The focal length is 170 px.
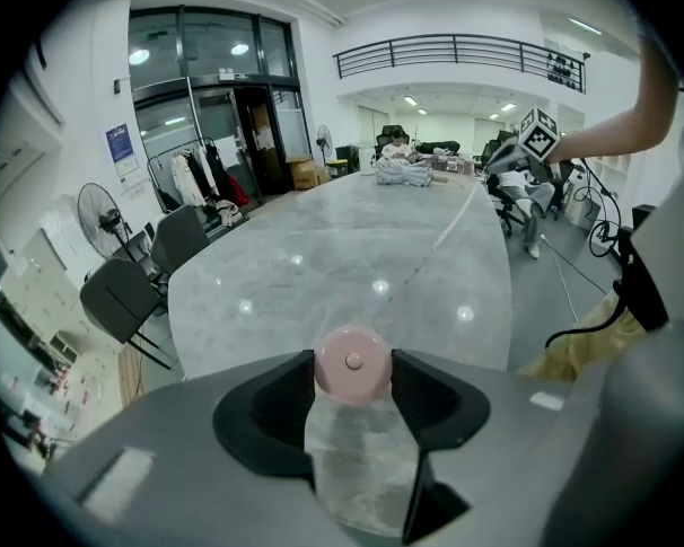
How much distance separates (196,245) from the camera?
0.945 m

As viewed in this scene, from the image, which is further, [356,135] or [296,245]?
[356,135]

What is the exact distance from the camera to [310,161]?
3.226 metres

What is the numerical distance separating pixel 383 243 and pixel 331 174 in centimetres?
391.2

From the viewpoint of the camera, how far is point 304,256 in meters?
0.300

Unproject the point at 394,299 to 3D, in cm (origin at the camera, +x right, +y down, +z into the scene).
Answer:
(6.5, 3.2, 20.4)

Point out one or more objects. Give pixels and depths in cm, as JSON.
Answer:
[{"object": "tape measure", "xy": [353, 370], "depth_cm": 9.0}]

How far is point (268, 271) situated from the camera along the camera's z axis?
0.282 metres

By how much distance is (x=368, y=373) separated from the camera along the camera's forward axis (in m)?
0.088

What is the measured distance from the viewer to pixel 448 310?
0.178 m

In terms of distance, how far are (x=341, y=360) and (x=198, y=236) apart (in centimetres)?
132.6

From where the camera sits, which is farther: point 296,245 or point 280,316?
point 296,245

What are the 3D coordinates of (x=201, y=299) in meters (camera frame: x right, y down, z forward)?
(-0.247, 0.046, 0.251)

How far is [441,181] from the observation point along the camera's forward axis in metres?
0.522

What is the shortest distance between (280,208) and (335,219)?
10.11 inches

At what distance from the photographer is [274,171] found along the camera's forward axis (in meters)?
3.296

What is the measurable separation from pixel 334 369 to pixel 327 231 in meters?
0.304

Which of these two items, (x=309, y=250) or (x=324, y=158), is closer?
(x=309, y=250)
